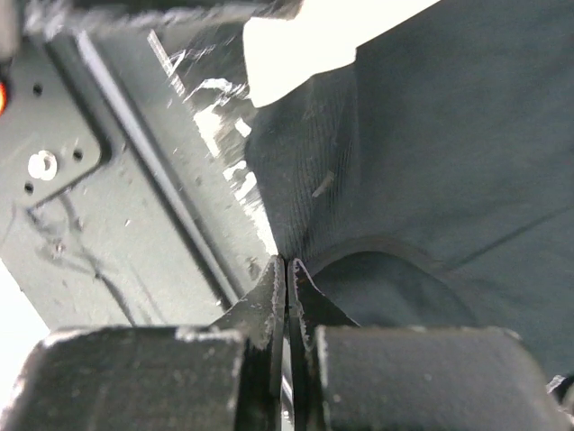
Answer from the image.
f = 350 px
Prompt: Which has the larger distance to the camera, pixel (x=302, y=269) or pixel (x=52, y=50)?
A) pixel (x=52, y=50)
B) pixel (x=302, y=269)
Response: A

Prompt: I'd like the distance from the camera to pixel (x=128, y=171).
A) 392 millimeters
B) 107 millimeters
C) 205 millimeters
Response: C

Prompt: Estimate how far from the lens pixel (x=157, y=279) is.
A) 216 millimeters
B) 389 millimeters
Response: A

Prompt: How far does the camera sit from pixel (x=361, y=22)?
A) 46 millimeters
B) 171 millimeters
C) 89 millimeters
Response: B

